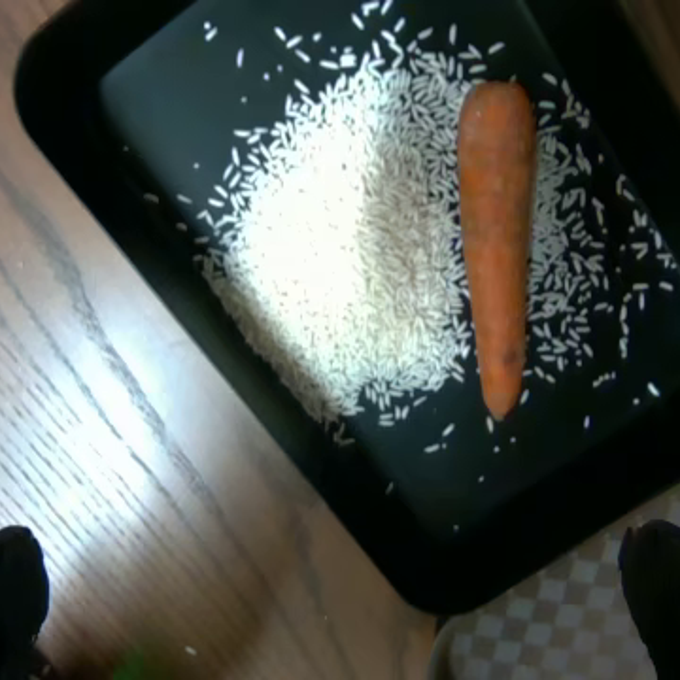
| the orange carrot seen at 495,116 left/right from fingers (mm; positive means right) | 59 |
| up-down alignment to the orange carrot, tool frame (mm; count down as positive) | -48 |
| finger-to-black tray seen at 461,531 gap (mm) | 207 |
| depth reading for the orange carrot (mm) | 216 |
